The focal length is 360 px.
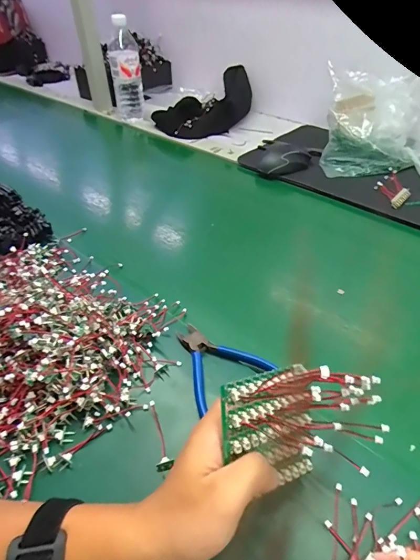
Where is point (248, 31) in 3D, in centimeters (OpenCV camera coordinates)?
(13.2, -86.0, 125.9)

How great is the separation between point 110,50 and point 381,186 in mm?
743

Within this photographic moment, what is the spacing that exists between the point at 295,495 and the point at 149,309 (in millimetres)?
242

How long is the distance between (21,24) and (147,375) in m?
1.980

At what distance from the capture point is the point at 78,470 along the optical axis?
0.321 m

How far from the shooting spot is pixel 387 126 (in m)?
0.742

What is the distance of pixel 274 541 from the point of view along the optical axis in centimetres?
27.2

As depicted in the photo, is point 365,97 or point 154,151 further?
point 154,151

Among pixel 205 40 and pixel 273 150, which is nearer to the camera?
pixel 273 150

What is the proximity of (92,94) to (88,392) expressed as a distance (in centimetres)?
97.7

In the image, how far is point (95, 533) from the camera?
0.748ft

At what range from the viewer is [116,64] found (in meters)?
0.893

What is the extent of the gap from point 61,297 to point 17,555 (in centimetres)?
21.2

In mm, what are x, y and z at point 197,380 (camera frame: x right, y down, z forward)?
(-13, 101, 366)

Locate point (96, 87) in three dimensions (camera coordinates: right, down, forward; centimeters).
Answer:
(-32.9, -55.6, 105.4)

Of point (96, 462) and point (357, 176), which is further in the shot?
point (357, 176)

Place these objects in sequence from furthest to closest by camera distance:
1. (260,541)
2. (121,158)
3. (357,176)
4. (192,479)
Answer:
(121,158) > (357,176) > (260,541) > (192,479)

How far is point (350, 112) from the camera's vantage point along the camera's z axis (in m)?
0.714

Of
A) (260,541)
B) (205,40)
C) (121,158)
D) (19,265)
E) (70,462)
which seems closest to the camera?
(260,541)

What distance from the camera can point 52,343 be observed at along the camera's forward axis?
1.117 feet

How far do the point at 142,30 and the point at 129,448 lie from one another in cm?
129.9

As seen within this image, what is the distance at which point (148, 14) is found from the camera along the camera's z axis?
1.193 meters

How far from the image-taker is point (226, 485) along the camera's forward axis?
22.3 centimetres
